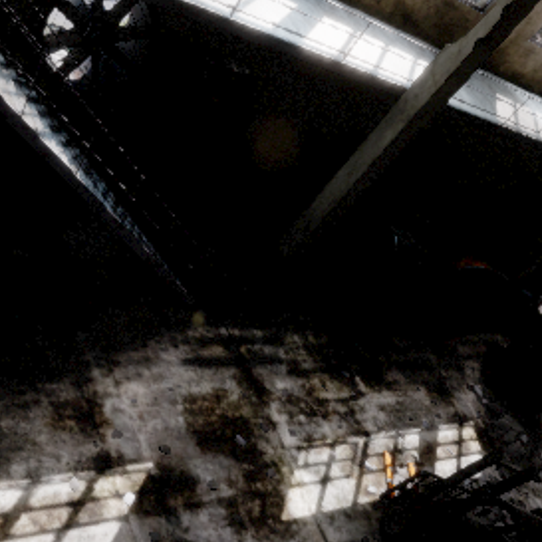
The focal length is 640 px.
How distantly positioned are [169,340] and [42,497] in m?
3.86

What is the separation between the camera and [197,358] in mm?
10610

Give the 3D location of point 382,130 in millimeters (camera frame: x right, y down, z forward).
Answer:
(1831, -2336, 12425)

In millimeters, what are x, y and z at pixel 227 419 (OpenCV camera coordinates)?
(-718, 2424, 10033)

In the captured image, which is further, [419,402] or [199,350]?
[419,402]

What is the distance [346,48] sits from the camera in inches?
462

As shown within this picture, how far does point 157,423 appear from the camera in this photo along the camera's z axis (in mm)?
9093

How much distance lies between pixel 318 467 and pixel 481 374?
23.5 feet

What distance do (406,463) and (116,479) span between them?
6.20m

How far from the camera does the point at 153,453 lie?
866 centimetres

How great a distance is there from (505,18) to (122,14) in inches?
235

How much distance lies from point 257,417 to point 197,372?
1.26 meters

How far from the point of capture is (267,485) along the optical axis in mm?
9571

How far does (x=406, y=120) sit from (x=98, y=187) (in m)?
5.97

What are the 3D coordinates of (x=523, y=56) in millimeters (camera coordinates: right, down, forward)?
(5686, -4754, 17447)

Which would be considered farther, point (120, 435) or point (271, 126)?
point (271, 126)

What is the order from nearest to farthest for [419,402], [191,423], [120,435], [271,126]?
1. [120,435]
2. [191,423]
3. [419,402]
4. [271,126]

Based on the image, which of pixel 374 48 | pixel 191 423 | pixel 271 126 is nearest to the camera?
pixel 191 423

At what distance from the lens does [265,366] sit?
11542 millimetres

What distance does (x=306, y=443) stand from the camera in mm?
10783

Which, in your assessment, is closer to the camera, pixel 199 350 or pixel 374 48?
pixel 199 350

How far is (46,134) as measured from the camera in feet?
24.5

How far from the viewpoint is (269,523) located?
9066 millimetres
